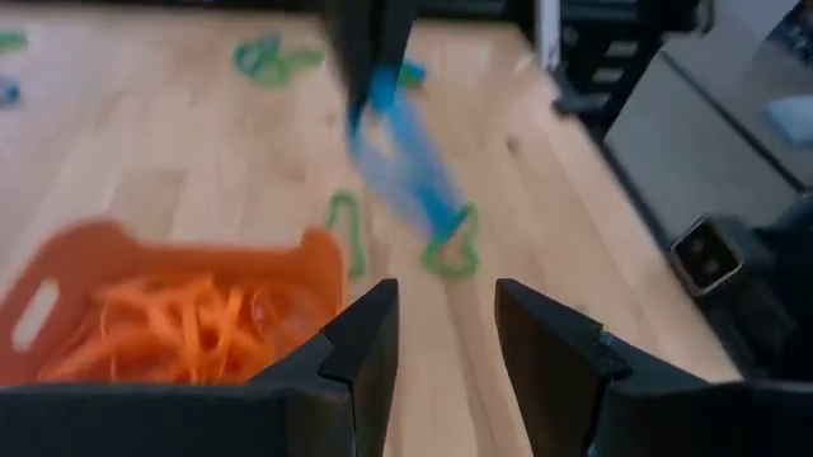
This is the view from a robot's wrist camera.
the orange basket at <92, 255> left-right relation to gripper:
Left
remaining stroke from the jaw tips to the orange basket at <92, 255>:
0.11 m
